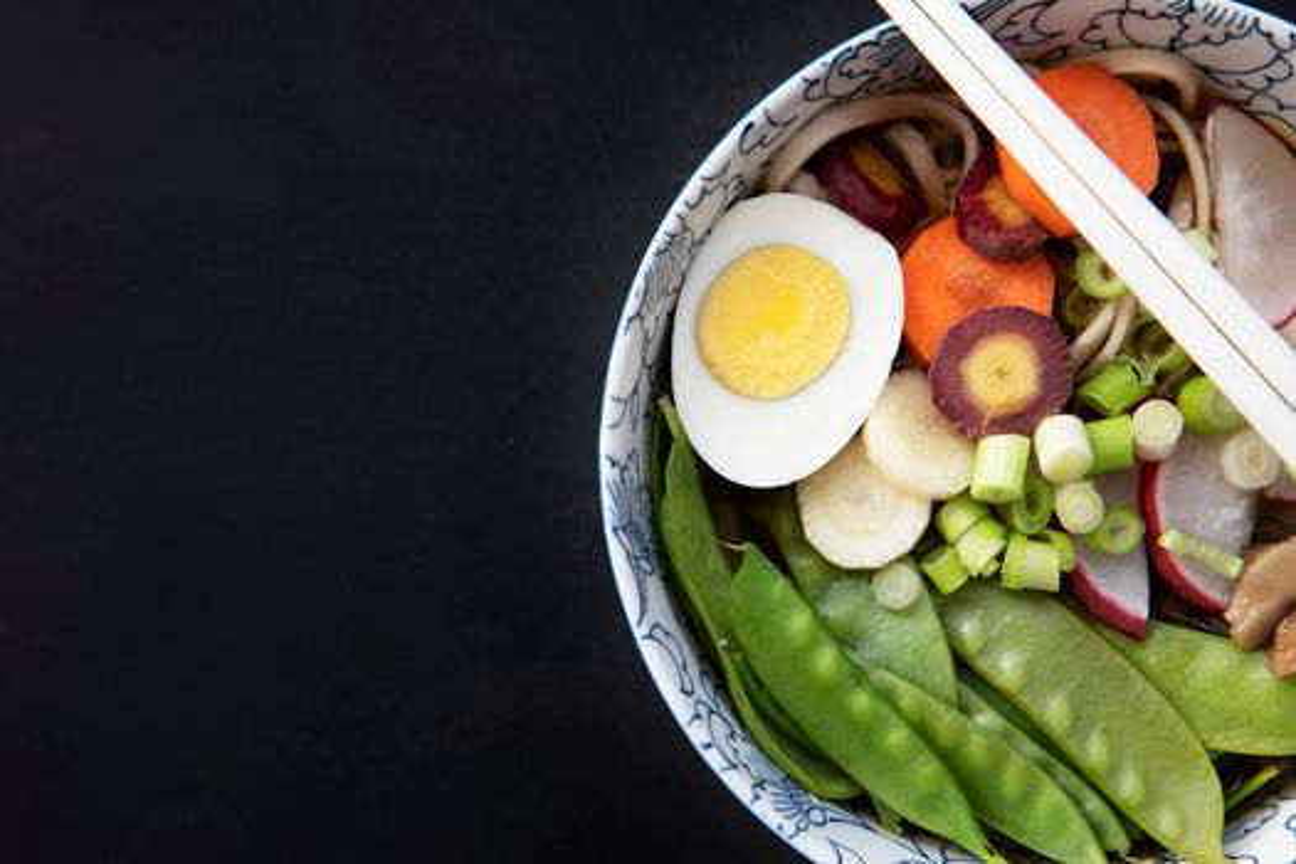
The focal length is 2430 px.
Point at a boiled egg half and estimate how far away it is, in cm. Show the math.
Position in the image: (783, 336)
Endpoints: (741, 485), (823, 203)
Size in pixels = √((823 − 741)² + (485 − 203)²) = 294 px
Real size ≈ 5.6 cm
Depth = focal length × real size / size in pixels = 2430 × 5.6 / 294 = 46.3 cm
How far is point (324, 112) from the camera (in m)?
0.515
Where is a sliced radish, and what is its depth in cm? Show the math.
Position in the image: (1196, 514)
Endpoints: (1188, 433), (1208, 610)
Size in pixels = √((1208 − 1188)² + (610 − 433)²) = 178 px
Real size ≈ 3.4 cm
Depth = focal length × real size / size in pixels = 2430 × 3.4 / 178 = 46.4 cm
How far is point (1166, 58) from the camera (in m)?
0.454
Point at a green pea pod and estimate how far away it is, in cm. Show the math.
Position in the image: (714, 613)
Endpoints: (665, 401), (823, 796)
Size in pixels = √((823 − 665)² + (796 − 401)²) = 425 px
Real size ≈ 8.0 cm
Depth = focal length × real size / size in pixels = 2430 × 8.0 / 425 = 45.7 cm
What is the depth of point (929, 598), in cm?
46.2
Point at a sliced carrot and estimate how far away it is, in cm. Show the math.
Position in the image: (1099, 124)
Endpoints: (1030, 211), (1131, 87)
Size in pixels = √((1131 − 1030)² + (211 − 87)²) = 160 px
Real size ≈ 3.0 cm
Depth = focal length × real size / size in pixels = 2430 × 3.0 / 160 = 45.6 cm
